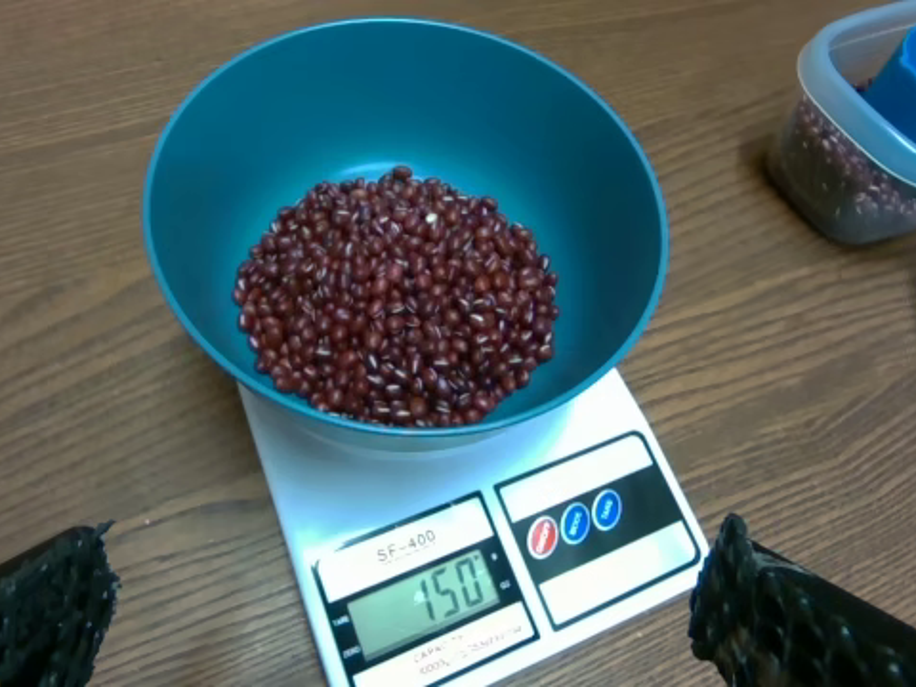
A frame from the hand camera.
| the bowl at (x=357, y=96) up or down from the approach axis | up |
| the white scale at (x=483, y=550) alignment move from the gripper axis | right: 2.5cm / down: 9.7cm |
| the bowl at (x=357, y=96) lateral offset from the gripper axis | left: 2.4cm |
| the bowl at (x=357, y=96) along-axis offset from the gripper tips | 20.1cm |
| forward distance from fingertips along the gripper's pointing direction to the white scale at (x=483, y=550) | 10.2cm |
